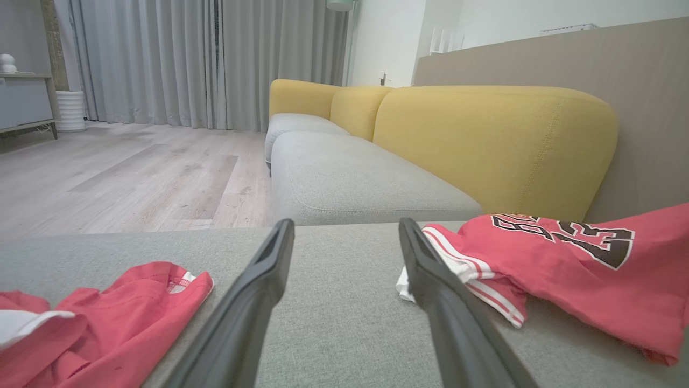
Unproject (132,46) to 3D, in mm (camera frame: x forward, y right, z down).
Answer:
(2710, -2274, -1723)

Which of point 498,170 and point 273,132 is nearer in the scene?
point 498,170

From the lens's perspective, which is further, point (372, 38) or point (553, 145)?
point (372, 38)

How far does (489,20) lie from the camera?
4.865 feet

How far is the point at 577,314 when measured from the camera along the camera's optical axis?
0.232 metres

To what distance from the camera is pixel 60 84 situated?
214.6 centimetres

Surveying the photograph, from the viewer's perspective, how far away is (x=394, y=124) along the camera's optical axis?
138.5cm

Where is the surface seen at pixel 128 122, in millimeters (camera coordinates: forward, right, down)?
(2946, -2486, -964)

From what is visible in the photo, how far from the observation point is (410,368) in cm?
20.0

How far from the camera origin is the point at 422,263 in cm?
7.7

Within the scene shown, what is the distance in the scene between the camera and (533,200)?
701 mm

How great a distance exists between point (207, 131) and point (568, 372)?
347.9 cm

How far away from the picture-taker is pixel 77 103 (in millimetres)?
2213

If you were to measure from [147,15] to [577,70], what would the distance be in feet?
12.235

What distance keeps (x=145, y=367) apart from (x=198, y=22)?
3685 mm

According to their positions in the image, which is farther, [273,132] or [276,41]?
[276,41]

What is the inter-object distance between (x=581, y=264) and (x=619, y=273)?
49mm
